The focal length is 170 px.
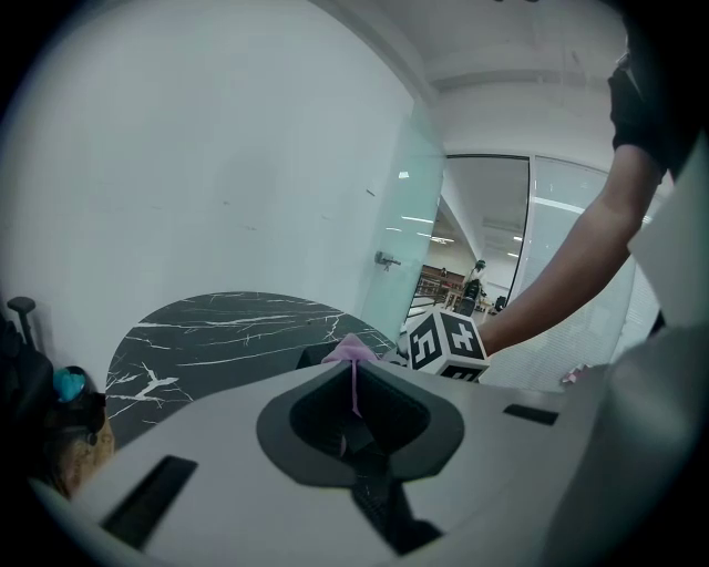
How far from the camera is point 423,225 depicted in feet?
5.219

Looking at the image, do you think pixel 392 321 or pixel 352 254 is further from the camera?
pixel 392 321

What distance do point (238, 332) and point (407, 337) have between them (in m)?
0.441

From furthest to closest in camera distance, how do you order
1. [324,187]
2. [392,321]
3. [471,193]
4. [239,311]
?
1. [471,193]
2. [392,321]
3. [324,187]
4. [239,311]

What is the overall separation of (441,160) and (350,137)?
53.06 inches

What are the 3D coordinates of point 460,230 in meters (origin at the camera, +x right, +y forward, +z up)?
(2.457, 3.389, 1.150)

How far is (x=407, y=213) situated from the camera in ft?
4.418

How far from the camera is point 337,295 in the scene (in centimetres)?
108.3

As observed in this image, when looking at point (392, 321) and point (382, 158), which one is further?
point (392, 321)

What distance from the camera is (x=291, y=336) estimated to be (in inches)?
18.73

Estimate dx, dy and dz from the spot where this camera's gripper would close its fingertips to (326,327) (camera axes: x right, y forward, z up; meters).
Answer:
(-0.108, 0.484, -0.117)

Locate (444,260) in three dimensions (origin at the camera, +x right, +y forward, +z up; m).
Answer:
(2.572, 4.358, 0.563)

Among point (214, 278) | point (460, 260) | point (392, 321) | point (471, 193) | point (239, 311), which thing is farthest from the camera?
point (460, 260)

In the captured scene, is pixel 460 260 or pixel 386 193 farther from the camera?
pixel 460 260

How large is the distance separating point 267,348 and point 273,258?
0.483m

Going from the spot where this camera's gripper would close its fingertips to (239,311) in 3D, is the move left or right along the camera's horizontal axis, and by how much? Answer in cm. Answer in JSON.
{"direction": "left", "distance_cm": 40.0}

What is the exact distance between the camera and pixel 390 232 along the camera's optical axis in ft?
4.169

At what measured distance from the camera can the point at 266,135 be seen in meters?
0.546

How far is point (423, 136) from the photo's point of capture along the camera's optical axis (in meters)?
1.212

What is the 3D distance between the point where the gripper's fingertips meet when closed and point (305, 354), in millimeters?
217

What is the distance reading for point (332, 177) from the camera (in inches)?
32.68

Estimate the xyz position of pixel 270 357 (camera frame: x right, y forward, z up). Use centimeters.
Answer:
(-20.1, 36.1, -18.6)

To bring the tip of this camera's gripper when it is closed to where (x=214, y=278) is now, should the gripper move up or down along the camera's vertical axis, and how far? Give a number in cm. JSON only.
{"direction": "up", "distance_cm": 6.2}

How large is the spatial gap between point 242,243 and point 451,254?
188.52 inches

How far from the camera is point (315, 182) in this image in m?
0.776

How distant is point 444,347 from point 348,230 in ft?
3.124

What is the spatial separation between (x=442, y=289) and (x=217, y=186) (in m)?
4.390
